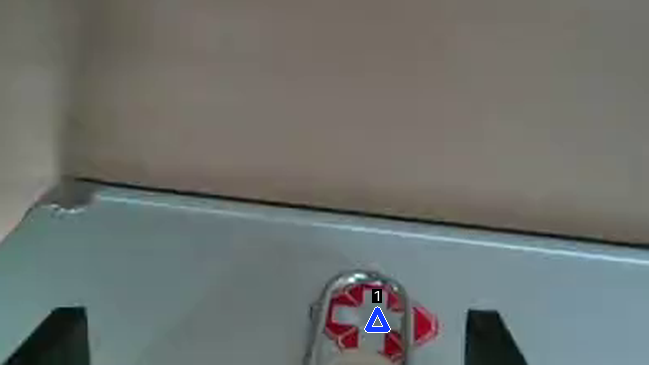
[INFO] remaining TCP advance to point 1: 1.8 cm
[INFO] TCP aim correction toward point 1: 2.5 cm right, 0.8 cm down
